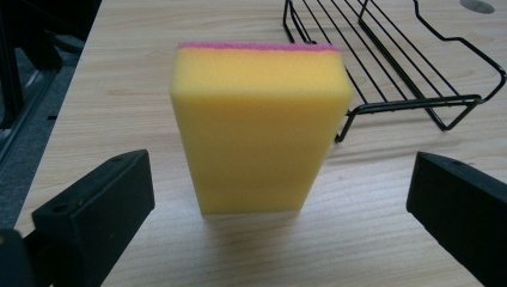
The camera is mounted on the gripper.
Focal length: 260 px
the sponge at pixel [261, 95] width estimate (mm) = 67
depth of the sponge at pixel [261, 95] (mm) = 96
